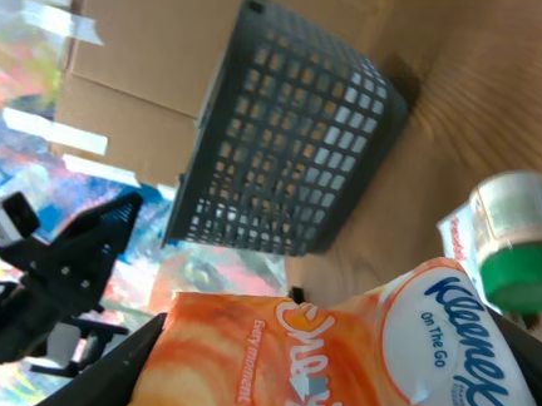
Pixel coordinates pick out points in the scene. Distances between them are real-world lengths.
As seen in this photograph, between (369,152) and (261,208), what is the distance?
0.191 metres

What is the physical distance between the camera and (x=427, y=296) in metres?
0.079

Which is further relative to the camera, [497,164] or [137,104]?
[137,104]

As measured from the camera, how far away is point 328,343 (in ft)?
0.253

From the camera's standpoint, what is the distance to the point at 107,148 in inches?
41.42

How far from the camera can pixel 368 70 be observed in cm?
58.7

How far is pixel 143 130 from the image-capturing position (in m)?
1.027

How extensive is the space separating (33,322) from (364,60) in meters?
0.558

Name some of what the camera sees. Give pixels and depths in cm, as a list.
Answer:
- orange-and-white tissue pack (415, 343): 7.2 cm

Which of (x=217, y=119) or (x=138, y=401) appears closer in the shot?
(x=138, y=401)

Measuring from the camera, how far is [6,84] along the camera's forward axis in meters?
0.976

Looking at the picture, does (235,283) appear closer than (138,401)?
No

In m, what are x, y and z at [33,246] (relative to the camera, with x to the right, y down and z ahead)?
(-0.223, 0.041, 0.408)

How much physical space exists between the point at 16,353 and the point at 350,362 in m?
0.475

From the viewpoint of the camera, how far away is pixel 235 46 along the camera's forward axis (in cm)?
48.5

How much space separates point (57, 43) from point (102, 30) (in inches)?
4.43

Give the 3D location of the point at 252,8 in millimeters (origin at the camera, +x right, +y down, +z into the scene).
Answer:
(-22, -245, 508)

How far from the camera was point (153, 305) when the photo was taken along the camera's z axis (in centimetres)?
130.3
